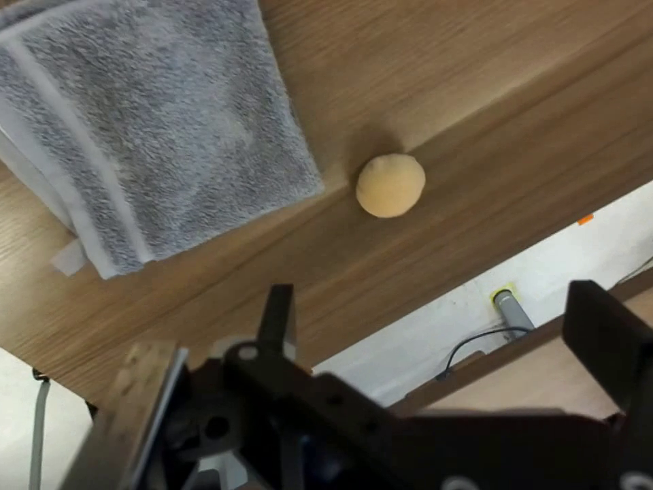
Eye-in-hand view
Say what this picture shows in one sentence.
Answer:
The picture shows a wooden surface seen from above a black gripper, with a folded grey towel and a small rounded tan object lying on it.
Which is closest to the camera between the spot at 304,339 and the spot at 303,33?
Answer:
spot at 303,33
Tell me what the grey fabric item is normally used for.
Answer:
Drying or wiping things.
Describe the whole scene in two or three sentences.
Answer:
A folded grey towel and a roundish tan object rest on a brown wood-grain surface. Black gripper parts fill the bottom of the view. Beyond the edge of the surface there is a pale floor with a dark cable and a grey tube-like part.
